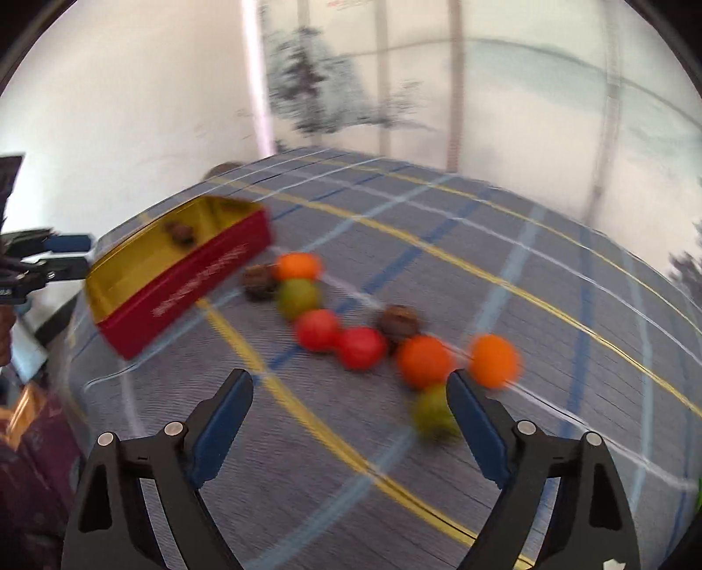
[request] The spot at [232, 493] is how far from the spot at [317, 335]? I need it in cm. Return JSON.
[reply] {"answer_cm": 12.2}
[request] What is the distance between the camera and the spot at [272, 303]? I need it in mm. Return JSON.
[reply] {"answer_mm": 241}
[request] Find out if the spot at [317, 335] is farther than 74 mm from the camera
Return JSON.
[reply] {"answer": true}
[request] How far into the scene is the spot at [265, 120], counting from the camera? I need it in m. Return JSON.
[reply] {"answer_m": 1.554}
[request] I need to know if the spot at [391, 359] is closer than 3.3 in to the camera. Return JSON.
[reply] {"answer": false}
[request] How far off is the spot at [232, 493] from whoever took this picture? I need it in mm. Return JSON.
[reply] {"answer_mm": 120}
